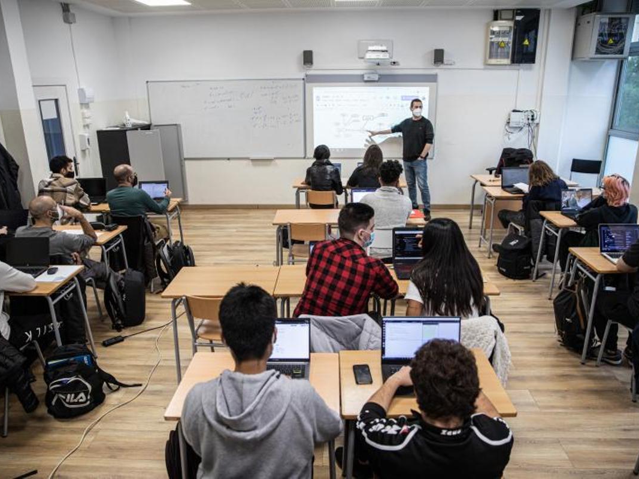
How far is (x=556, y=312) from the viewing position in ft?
13.2

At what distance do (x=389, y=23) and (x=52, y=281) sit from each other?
20.2 feet

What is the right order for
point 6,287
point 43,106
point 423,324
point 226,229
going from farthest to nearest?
point 226,229
point 43,106
point 6,287
point 423,324

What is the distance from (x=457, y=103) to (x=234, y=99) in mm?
3596

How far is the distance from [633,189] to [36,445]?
6049mm

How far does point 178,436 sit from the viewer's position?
2135mm

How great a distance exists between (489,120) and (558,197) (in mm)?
3037

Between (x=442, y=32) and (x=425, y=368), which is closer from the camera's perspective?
(x=425, y=368)

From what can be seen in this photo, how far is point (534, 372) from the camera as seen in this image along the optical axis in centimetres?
367

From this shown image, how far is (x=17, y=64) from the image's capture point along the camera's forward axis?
5.37m

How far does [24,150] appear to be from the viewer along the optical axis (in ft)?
18.2

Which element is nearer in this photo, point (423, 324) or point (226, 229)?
point (423, 324)

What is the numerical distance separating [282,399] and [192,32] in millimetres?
7517

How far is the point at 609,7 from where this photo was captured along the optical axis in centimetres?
698

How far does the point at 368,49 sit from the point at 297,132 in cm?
171

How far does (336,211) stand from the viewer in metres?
5.30

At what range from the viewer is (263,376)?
1528 mm

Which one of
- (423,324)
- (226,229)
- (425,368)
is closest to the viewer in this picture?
(425,368)

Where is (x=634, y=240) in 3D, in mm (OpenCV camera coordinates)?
(2484, 12, 3820)

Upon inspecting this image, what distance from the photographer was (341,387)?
2196 millimetres

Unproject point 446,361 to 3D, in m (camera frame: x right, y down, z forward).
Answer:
(0.39, 0.38, 1.49)

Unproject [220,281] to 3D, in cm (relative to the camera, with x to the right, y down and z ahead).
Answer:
(-70, 30, 348)

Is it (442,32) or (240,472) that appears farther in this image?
(442,32)
